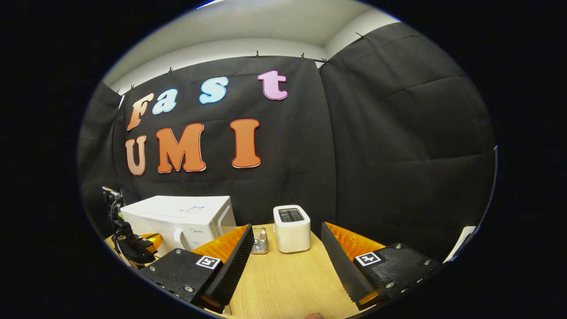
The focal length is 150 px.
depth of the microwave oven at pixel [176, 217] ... 25.7 centimeters.
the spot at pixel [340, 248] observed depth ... 8.6 centimeters.
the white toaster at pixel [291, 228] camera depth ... 40.0 centimeters.
